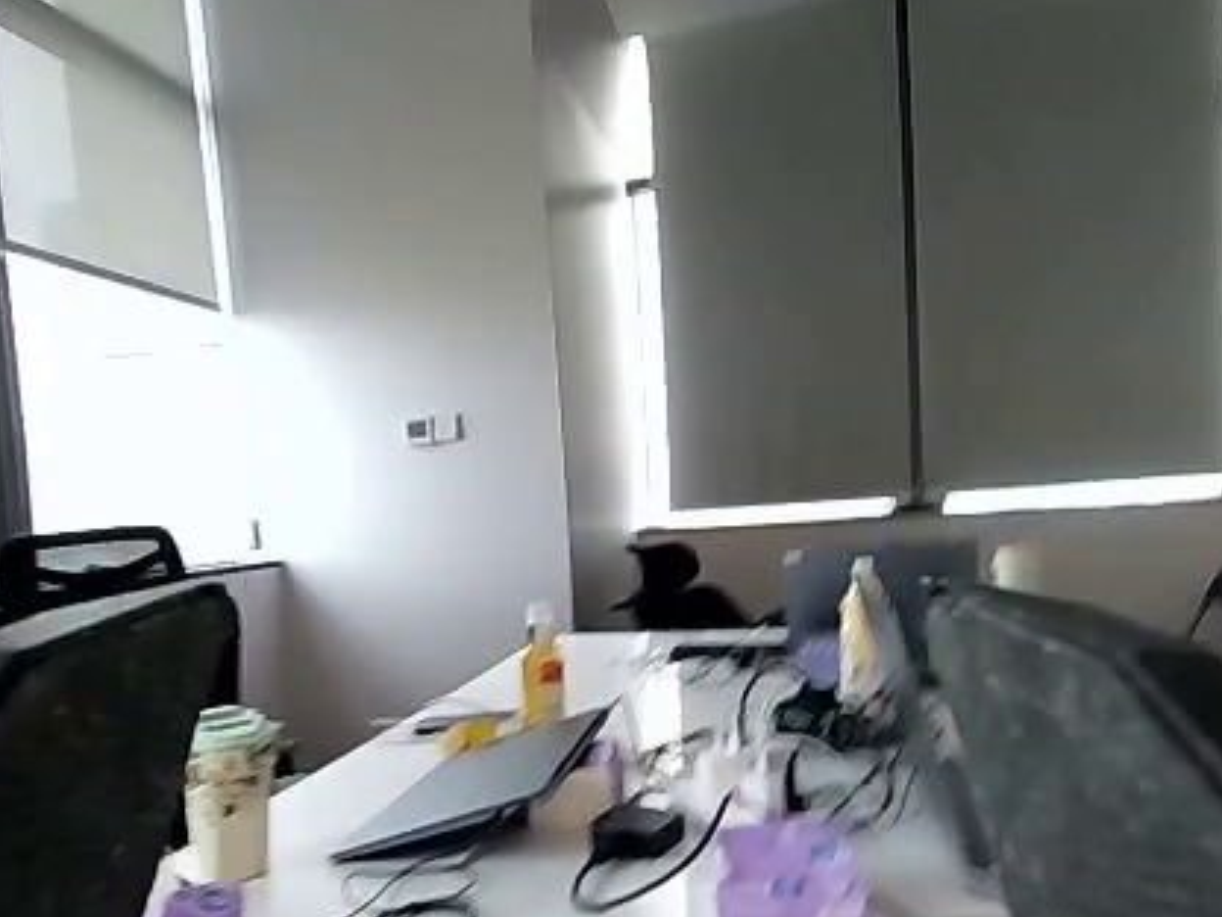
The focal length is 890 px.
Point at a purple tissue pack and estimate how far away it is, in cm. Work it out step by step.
Pixel: (788, 877)
Edge pixels: (724, 875), (859, 875)
Apparent size = 859 - 724 = 135 px
Physical size ≈ 10.4 cm
Depth = focal length × physical size / apparent size = 890 × 10.4 / 135 = 68.6 cm
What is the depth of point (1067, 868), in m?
0.074
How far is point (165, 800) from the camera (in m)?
0.085
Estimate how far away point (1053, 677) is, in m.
0.076
